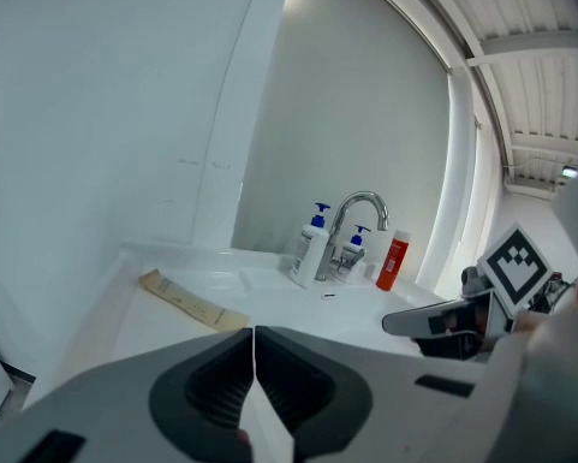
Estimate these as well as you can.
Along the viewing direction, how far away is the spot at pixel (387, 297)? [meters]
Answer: 0.576 meters.
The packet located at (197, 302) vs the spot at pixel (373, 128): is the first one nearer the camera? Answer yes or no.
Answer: Yes.
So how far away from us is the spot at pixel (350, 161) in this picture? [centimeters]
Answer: 71.7 centimeters.
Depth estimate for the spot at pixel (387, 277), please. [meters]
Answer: 0.619 meters.
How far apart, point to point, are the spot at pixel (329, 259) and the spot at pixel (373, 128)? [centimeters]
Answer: 64.9 centimeters.
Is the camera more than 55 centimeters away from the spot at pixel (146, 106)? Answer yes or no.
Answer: No.
